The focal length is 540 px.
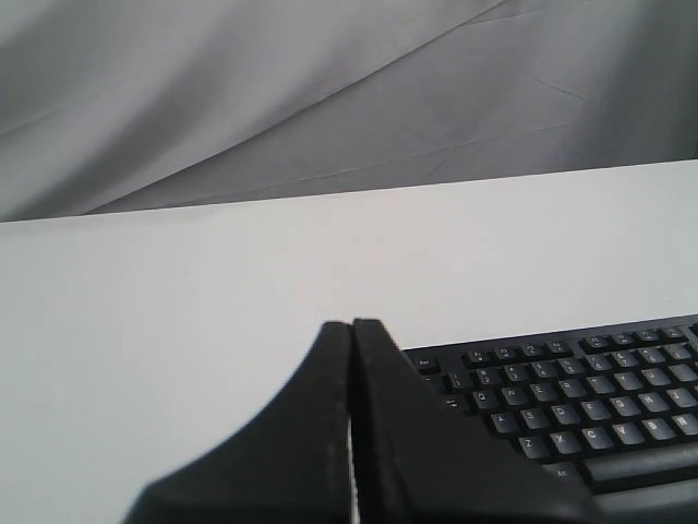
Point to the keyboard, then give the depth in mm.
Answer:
(568, 400), 333 mm

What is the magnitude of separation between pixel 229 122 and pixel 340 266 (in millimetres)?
522

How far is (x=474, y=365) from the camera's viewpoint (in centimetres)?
35.7

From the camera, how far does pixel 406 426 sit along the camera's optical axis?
0.235ft

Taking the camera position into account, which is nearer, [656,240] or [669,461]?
[669,461]

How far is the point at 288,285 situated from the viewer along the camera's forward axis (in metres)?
0.487

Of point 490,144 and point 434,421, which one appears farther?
point 490,144

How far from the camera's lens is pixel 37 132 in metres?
0.852

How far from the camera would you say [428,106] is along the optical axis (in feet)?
3.312

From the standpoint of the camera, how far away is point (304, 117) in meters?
0.965

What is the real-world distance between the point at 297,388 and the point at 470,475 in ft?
0.112

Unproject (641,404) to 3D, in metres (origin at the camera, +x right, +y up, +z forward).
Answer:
(0.180, -0.102, 0.332)

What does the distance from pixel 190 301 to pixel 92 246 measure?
159 millimetres

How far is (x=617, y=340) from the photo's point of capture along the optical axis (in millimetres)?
374

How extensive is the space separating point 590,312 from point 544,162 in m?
0.741

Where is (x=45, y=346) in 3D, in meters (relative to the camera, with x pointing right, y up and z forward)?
(-0.240, -0.086, 0.431)

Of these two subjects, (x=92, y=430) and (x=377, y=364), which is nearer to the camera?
(x=377, y=364)

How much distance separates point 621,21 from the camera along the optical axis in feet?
3.164
